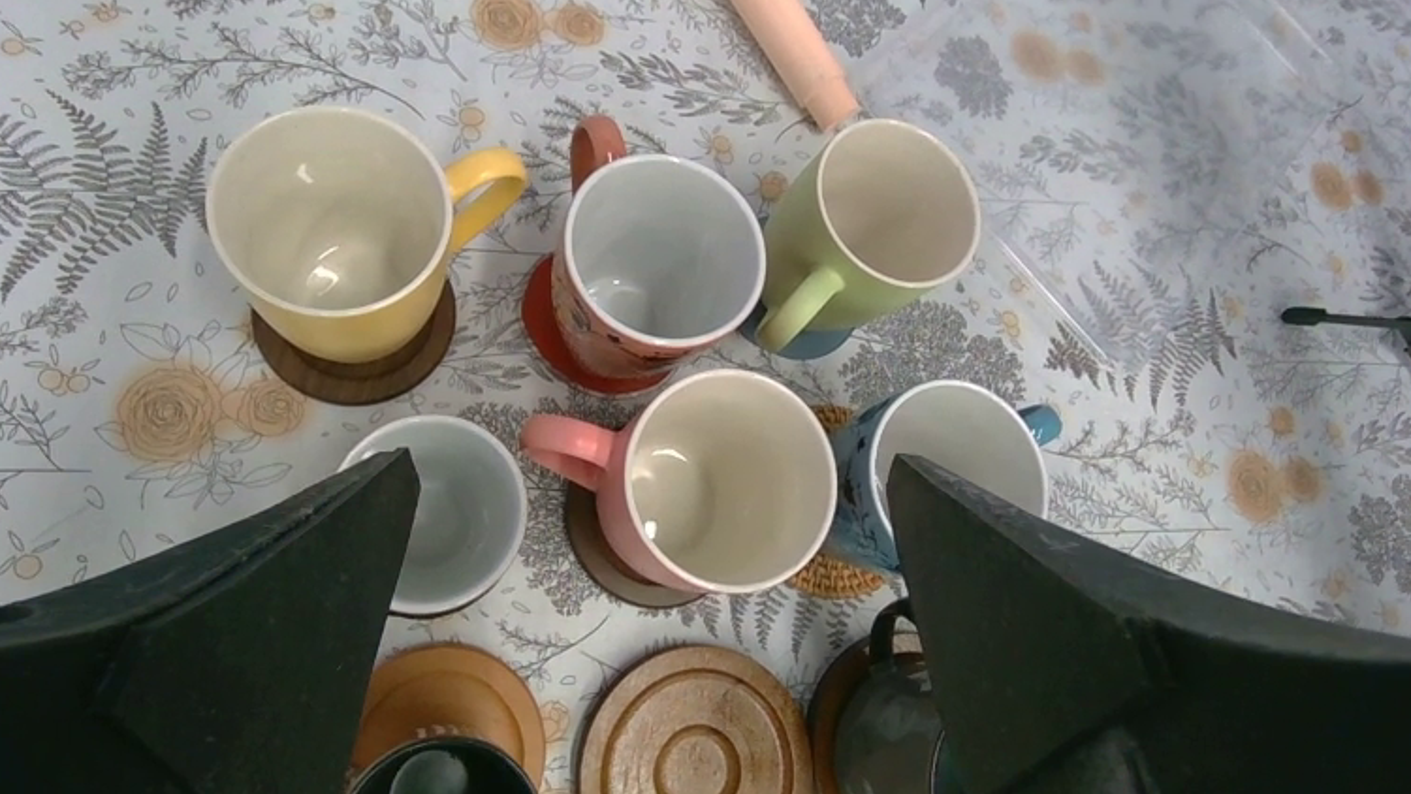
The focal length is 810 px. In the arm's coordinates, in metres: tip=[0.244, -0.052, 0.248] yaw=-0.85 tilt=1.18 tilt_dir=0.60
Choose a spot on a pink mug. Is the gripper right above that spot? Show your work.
Pink mug: pixel (708, 478)
Where the gripper would land: (511, 554)
Offset right in the image ≈ 0.090 m
Offset up in the image ≈ 0.036 m
Image right, in the arm's axes = (cos(yaw), sin(yaw)) = (cos(-0.85), sin(-0.85)) = (0.660, -0.751)
Image up, in the arm's axes = (-sin(yaw), cos(yaw)) = (0.751, 0.660)
Move = offset right × image right + offset up × image up = 0.090 × (0.660, -0.751) + 0.036 × (0.751, 0.660) = (0.086, -0.044) m
Goal = tip + move = (0.244, -0.052) + (0.086, -0.044) = (0.330, -0.096) m
Distance to move = √(0.086² + (-0.044)²) = 0.097 m
Lined up (within 0.02 m)? 0.097 ≥ 0.02, so no
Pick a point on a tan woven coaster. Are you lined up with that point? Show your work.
Tan woven coaster: pixel (830, 578)
Where the gripper would land: (511, 554)
Offset right in the image ≈ 0.158 m
Offset up in the image ≈ -0.010 m
Image right, in the arm's axes = (cos(yaw), sin(yaw)) = (cos(-0.85), sin(-0.85)) = (0.660, -0.751)
Image up, in the arm's axes = (-sin(yaw), cos(yaw)) = (0.751, 0.660)
Move = offset right × image right + offset up × image up = 0.158 × (0.660, -0.751) + (-0.010) × (0.751, 0.660) = (0.097, -0.125) m
Goal = tip + move = (0.244, -0.052) + (0.097, -0.125) = (0.341, -0.177) m
Distance to move = √(0.097² + (-0.125)²) = 0.158 m
Lined up (within 0.02 m)? 0.158 ≥ 0.02, so no
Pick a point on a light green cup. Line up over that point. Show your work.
Light green cup: pixel (875, 224)
Where the gripper would land: (511, 554)
Offset right in the image ≈ 0.175 m
Offset up in the image ≈ 0.167 m
Image right, in the arm's axes = (cos(yaw), sin(yaw)) = (cos(-0.85), sin(-0.85)) = (0.660, -0.751)
Image up, in the arm's axes = (-sin(yaw), cos(yaw)) = (0.751, 0.660)
Move = offset right × image right + offset up × image up = 0.175 × (0.660, -0.751) + 0.167 × (0.751, 0.660) = (0.241, -0.021) m
Goal = tip + move = (0.244, -0.052) + (0.241, -0.021) = (0.485, -0.073) m
Distance to move = √(0.241² + (-0.021)²) = 0.242 m
Lined up before the move (within 0.02 m)? 0.242 ≥ 0.02, so no
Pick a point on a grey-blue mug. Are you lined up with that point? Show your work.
Grey-blue mug: pixel (947, 422)
Where the gripper would land: (511, 554)
Offset right in the image ≈ 0.172 m
Offset up in the image ≈ 0.051 m
Image right, in the arm's axes = (cos(yaw), sin(yaw)) = (cos(-0.85), sin(-0.85)) = (0.660, -0.751)
Image up, in the arm's axes = (-sin(yaw), cos(yaw)) = (0.751, 0.660)
Move = offset right × image right + offset up × image up = 0.172 × (0.660, -0.751) + 0.051 × (0.751, 0.660) = (0.152, -0.096) m
Goal = tip + move = (0.244, -0.052) + (0.152, -0.096) = (0.396, -0.148) m
Distance to move = √(0.152² + (-0.096)²) = 0.180 m
Lined up (within 0.02 m)? 0.180 ≥ 0.02, so no
